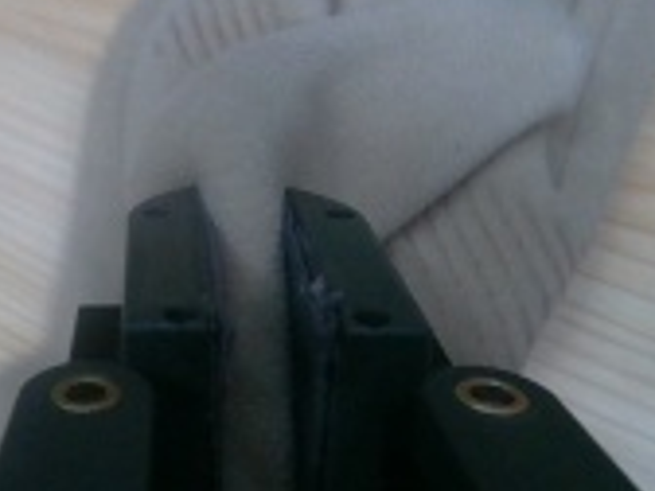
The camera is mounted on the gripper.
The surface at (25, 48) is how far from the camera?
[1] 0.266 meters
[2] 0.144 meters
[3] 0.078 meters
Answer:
2
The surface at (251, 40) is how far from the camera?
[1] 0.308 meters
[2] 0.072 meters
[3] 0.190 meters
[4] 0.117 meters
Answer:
4
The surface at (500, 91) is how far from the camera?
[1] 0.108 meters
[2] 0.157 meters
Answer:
1
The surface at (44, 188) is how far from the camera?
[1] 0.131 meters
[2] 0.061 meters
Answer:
1
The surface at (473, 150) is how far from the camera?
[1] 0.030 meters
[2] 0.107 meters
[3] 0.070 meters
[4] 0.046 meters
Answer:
2
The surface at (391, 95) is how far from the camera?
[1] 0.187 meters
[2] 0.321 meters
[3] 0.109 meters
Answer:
3
